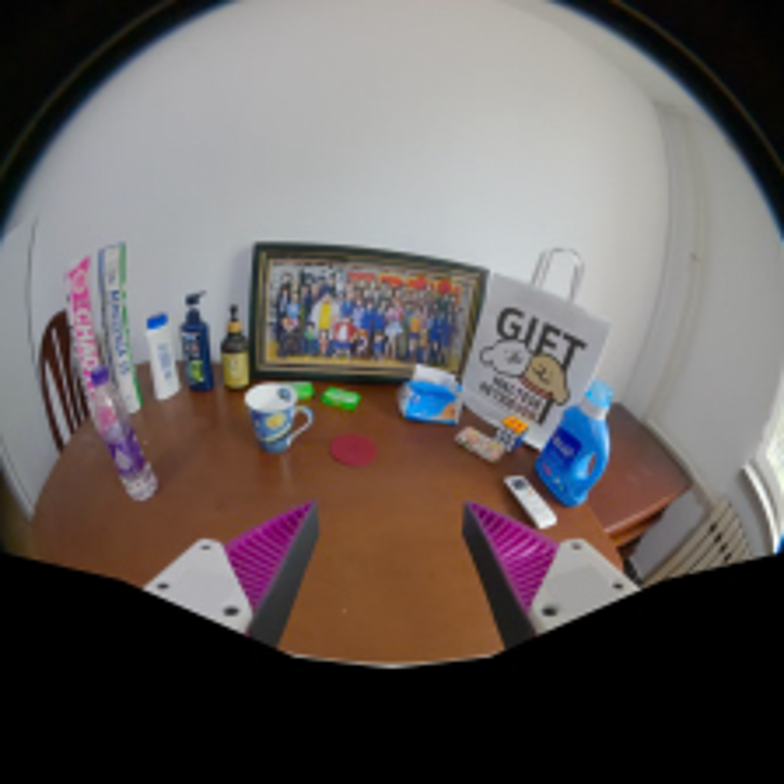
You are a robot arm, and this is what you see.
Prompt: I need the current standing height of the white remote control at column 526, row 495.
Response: 0.027 meters

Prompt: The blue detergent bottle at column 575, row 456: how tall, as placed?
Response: 0.222 meters

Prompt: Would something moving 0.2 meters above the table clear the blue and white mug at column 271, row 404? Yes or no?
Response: yes

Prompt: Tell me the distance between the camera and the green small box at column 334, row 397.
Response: 0.691 meters

